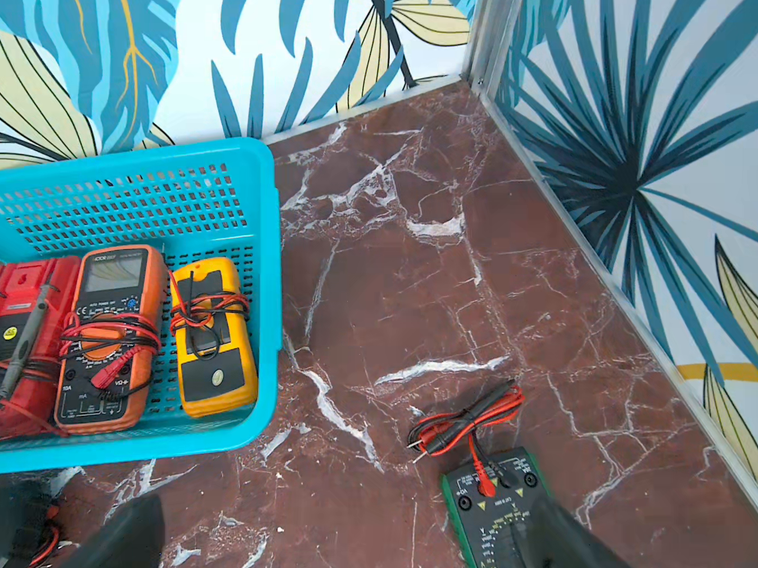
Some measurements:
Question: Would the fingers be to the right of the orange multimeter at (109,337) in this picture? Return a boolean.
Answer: True

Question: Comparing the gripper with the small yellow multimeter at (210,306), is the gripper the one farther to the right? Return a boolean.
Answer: True

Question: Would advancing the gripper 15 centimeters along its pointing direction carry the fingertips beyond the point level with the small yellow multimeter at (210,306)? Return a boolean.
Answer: False

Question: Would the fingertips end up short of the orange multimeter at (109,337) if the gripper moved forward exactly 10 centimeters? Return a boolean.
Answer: True

